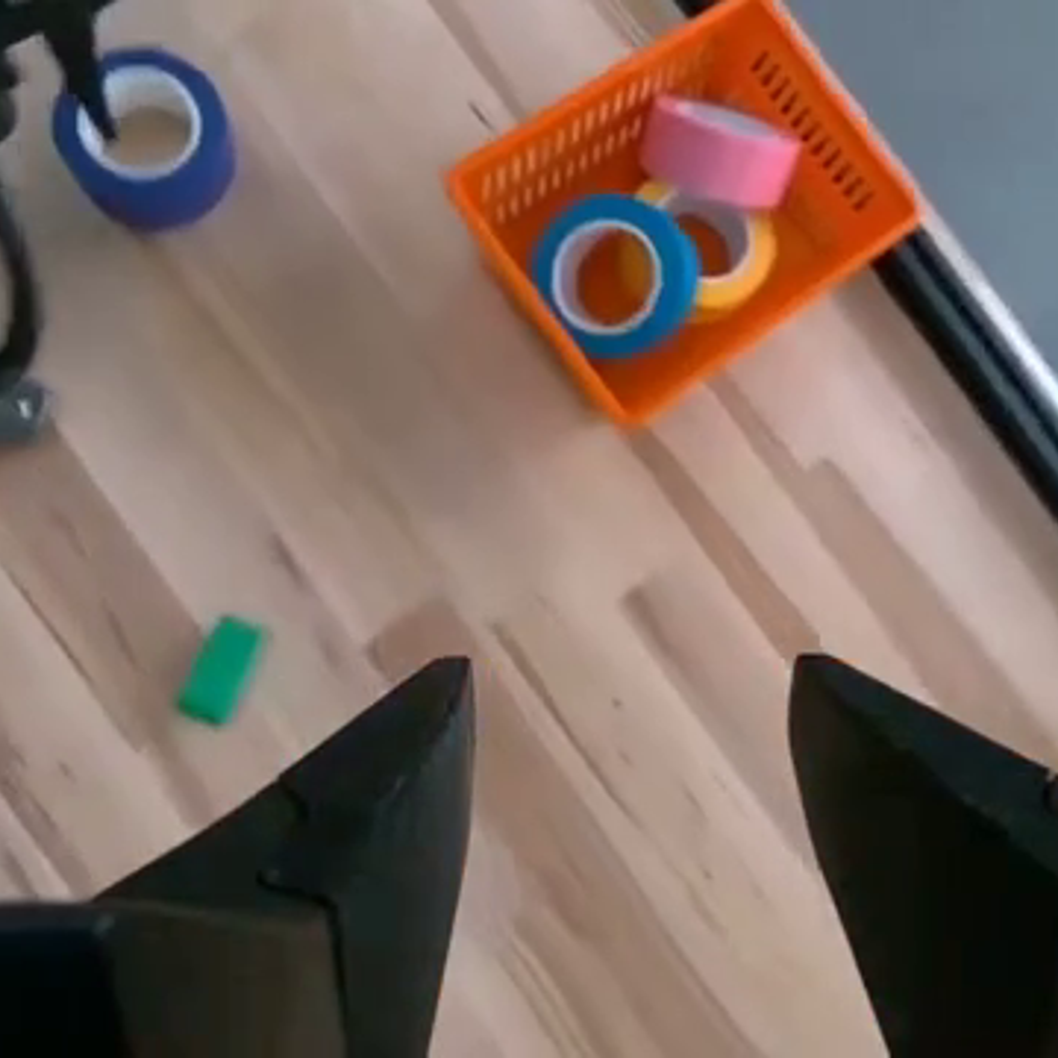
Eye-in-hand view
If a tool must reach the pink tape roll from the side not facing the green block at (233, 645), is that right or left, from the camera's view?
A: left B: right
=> B
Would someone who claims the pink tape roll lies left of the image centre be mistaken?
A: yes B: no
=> A
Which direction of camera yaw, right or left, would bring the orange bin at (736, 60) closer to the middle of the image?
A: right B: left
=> A
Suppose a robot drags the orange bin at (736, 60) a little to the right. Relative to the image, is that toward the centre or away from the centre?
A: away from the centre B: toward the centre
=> A
